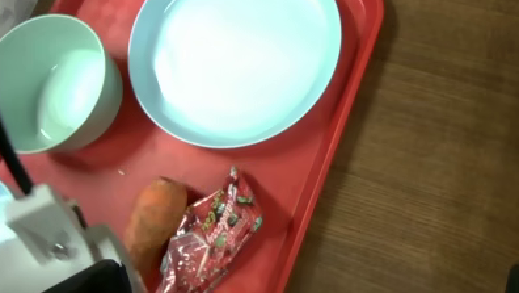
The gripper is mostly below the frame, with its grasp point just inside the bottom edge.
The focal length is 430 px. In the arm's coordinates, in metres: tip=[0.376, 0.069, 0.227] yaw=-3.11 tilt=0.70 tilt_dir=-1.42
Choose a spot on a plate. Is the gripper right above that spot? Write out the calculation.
Plate: pixel (235, 41)
Going straight down, the gripper lands at: (347, 255)
Gap right in the image ≈ -0.095 m
Gap up in the image ≈ 0.180 m
Image right, in the arm's axes = (cos(yaw), sin(yaw)) = (cos(-3.11), sin(-3.11)) = (-1.000, -0.032)
Image up, in the arm's axes = (-sin(yaw), cos(yaw)) = (0.032, -1.000)
Move = gap right * image right + gap up * image up = -0.095 * (-1.000, -0.032) + 0.180 * (0.032, -1.000) = (0.101, -0.177) m
Goal = tip + move = (0.376, 0.069) + (0.101, -0.177) = (0.477, -0.108) m
Length of the move = sqrt(0.101^2 + (-0.177)^2) = 0.204 m
Lined up (within 0.02 m)? 0.204 >= 0.02, so no
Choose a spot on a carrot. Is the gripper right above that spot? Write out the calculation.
Carrot: pixel (159, 208)
Going straight down, the gripper lands at: (347, 255)
Gap right in the image ≈ -0.136 m
Gap up in the image ≈ 0.032 m
Image right, in the arm's axes = (cos(yaw), sin(yaw)) = (cos(-3.11), sin(-3.11)) = (-1.000, -0.032)
Image up, in the arm's axes = (-sin(yaw), cos(yaw)) = (0.032, -1.000)
Move = gap right * image right + gap up * image up = -0.136 * (-1.000, -0.032) + 0.032 * (0.032, -1.000) = (0.137, -0.028) m
Goal = tip + move = (0.376, 0.069) + (0.137, -0.028) = (0.513, 0.041) m
Length of the move = sqrt(0.137^2 + (-0.028)^2) = 0.140 m
Lined up (within 0.02 m)? 0.140 >= 0.02, so no
